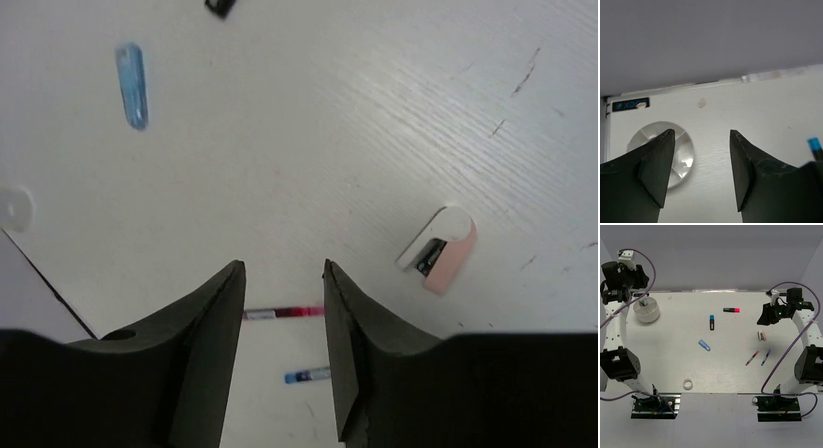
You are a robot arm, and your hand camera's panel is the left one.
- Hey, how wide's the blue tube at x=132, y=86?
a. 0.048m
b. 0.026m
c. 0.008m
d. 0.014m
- b
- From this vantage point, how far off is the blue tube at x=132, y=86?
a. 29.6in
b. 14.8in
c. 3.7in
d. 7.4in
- b
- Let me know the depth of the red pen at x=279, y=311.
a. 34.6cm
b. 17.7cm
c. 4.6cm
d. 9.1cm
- a
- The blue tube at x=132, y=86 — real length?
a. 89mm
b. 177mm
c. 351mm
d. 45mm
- a
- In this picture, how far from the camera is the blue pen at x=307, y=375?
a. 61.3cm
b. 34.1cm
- b
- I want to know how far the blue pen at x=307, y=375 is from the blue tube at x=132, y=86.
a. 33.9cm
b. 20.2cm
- a
